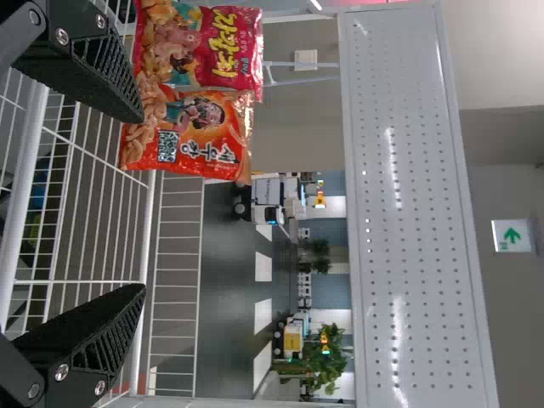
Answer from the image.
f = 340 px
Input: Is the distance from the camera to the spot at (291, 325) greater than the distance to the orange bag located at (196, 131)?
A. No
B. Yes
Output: B
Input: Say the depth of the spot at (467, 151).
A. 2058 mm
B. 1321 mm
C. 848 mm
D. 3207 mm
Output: A
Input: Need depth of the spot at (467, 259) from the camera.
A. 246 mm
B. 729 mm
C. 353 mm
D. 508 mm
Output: D
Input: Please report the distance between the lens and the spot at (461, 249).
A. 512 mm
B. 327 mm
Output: A
